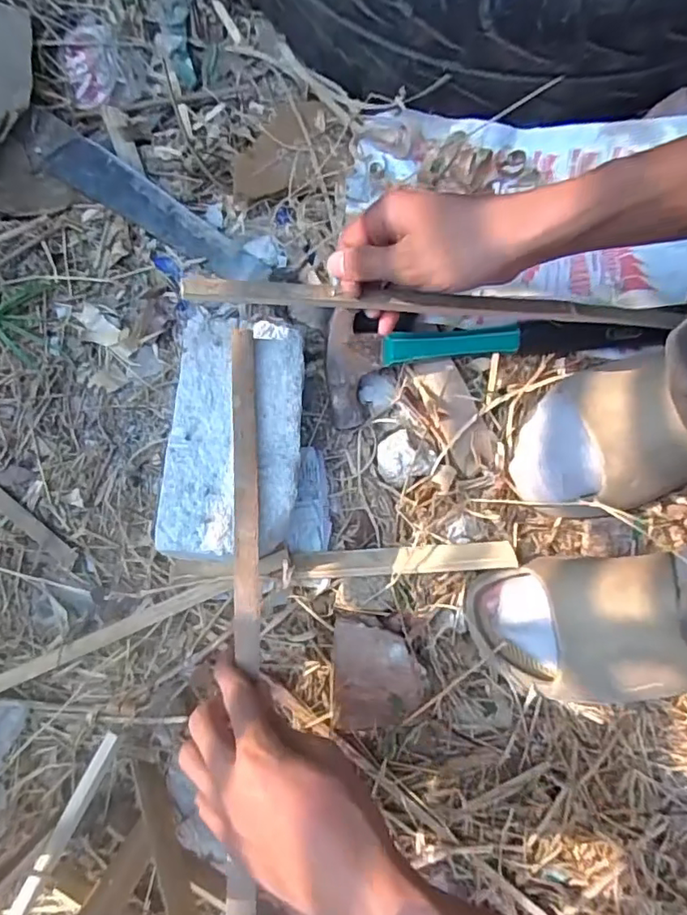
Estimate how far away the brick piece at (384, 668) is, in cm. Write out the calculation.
Edges: (358, 621), (358, 732)
Real size ~ 8.7 cm
Size in the image = 732 - 621 = 111 px
Focal length ~ 550 px
Depth = focal length * real size / size in the image = 550 * 8.7 / 111 = 43.1 cm
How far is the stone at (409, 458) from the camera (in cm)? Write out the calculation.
Edges: (380, 477), (433, 451)
Real size ~ 5.0 cm
Size in the image = sqrt((433 - 380)**2 + (477 - 451)**2) = 59 px
Depth = focal length * real size / size in the image = 550 * 5.0 / 59 = 46.6 cm
